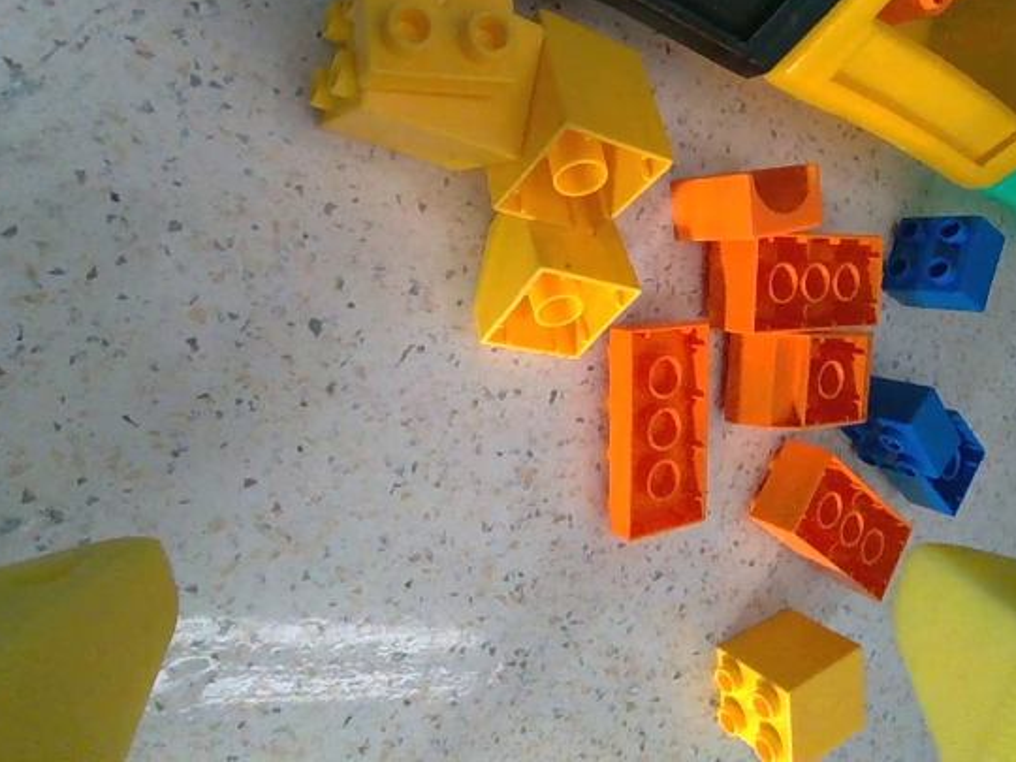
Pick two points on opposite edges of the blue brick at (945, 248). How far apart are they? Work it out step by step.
Physical size ≈ 3.4 cm
Edge pixels: (940, 306), (948, 216)
Size in the image = √((948 − 940)² + (306 − 216)²) = 90 px
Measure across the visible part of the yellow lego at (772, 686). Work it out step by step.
Physical size ≈ 4.9 cm
Edge pixels: (720, 689), (862, 682)
Size in the image = √((862 − 720)² + (689 − 682)²) = 142 px
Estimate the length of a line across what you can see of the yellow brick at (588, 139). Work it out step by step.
Physical size ≈ 4.7 cm
Edge pixels: (561, 224), (620, 43)
Size in the image = √((620 − 561)² + (224 − 43)²) = 190 px
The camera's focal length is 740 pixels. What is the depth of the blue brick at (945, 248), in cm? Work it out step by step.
Depth = focal length × physical size ÷ size in the image = 740 × 3.4 ÷ 90 = 28.0 cm
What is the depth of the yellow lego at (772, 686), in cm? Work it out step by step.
Depth = focal length × physical size ÷ size in the image = 740 × 4.9 ÷ 142 = 25.5 cm
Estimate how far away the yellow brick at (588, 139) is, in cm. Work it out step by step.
Depth = focal length × physical size ÷ size in the image = 740 × 4.7 ÷ 190 = 18.3 cm
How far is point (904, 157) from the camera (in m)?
0.291
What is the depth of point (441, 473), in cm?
19.9
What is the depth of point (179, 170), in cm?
16.0
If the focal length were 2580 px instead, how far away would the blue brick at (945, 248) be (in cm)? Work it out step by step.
Depth = focal length × physical size ÷ size in the image = 2580 × 3.4 ÷ 90 = 97.5 cm
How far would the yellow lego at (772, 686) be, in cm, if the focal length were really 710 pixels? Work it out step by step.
Depth = focal length × physical size ÷ size in the image = 710 × 4.9 ÷ 142 = 24.5 cm
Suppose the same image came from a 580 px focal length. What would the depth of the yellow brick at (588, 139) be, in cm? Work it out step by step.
Depth = focal length × physical size ÷ size in the image = 580 × 4.7 ÷ 190 = 14.3 cm
